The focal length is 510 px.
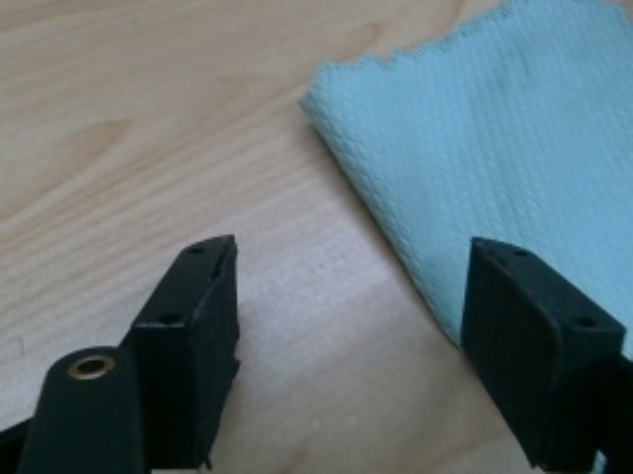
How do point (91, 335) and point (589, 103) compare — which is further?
point (589, 103)

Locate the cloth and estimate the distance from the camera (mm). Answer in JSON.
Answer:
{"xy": [584, 164], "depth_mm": 139}

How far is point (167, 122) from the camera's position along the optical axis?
0.444 ft

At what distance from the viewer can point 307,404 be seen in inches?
3.99

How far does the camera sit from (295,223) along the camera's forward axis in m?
0.123

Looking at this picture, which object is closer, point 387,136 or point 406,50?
point 387,136

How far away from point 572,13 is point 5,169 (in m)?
0.178

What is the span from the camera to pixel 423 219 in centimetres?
12.5

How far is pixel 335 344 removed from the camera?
10.8 cm

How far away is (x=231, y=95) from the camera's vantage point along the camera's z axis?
14.2cm

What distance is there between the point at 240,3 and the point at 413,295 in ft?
0.358

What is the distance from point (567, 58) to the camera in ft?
0.529

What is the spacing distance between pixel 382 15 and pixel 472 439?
128 millimetres

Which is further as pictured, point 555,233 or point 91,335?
point 555,233

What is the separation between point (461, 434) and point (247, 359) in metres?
0.045

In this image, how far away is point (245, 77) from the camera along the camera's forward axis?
0.146m

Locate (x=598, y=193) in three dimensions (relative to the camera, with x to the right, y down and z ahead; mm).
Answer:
(73, -11, 135)

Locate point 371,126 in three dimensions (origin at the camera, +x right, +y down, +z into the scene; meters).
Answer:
(0.014, -0.029, 0.135)
